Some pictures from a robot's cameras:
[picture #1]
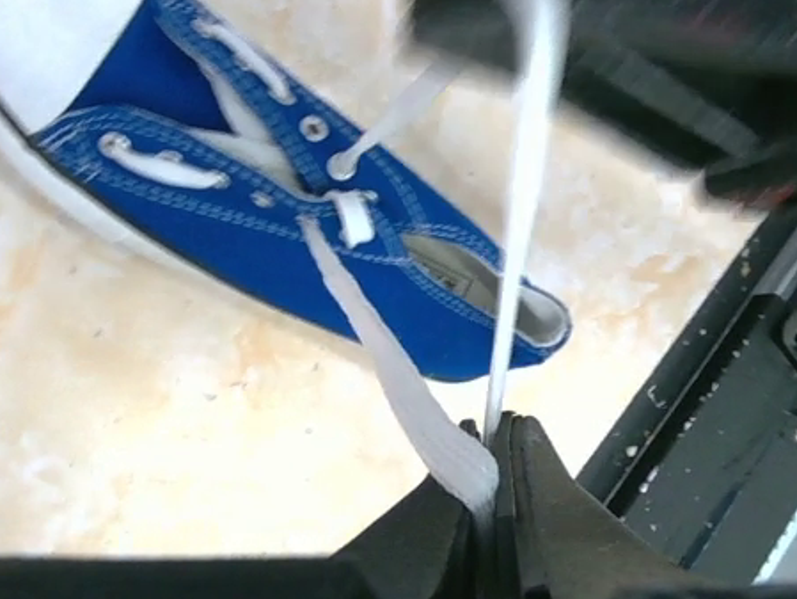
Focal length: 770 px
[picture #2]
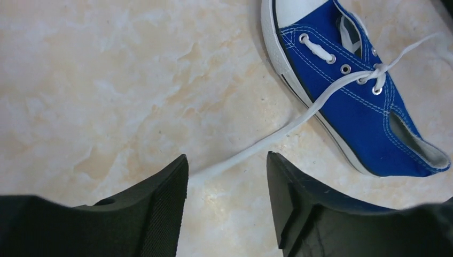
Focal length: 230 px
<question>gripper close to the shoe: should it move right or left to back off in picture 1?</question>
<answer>right</answer>
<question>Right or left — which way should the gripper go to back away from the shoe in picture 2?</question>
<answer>left</answer>
